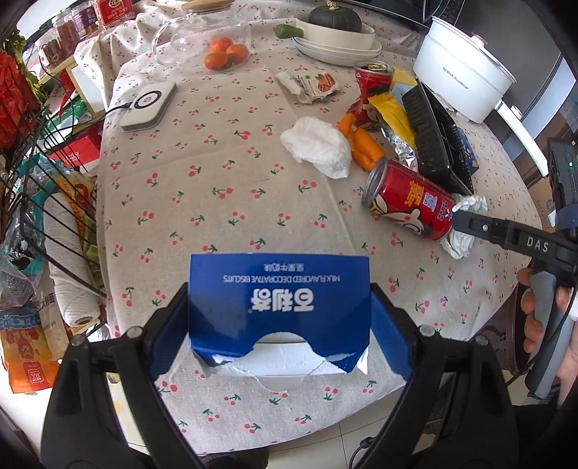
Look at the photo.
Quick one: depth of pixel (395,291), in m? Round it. Roughly 0.17m
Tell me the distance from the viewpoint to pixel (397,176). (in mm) Roughly 157mm
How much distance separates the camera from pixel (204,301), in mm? Roughly 93mm
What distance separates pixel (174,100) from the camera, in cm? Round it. Roughly 24cm
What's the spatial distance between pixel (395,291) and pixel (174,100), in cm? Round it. Roughly 35cm
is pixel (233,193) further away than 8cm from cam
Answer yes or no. Yes
